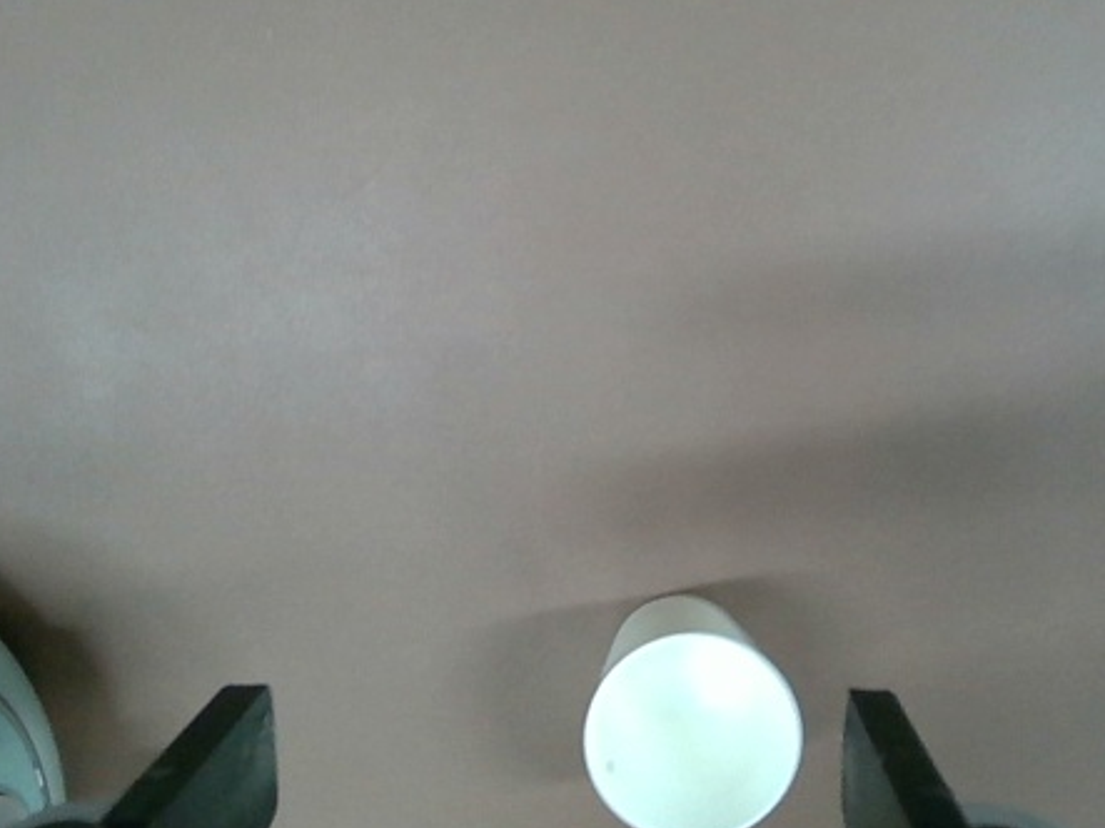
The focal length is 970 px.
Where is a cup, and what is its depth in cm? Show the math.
Position in the image: (692, 726)
Edge pixels: (608, 652), (769, 812)
Span in the image = √((769 - 608)² + (812 - 652)²) = 227 px
True span ≈ 8.0 cm
Depth = focal length · true span / span in the image = 970 · 8.0 / 227 = 34.2 cm
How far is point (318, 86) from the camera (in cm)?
40.3
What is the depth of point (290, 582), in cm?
41.9
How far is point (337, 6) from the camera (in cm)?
40.1
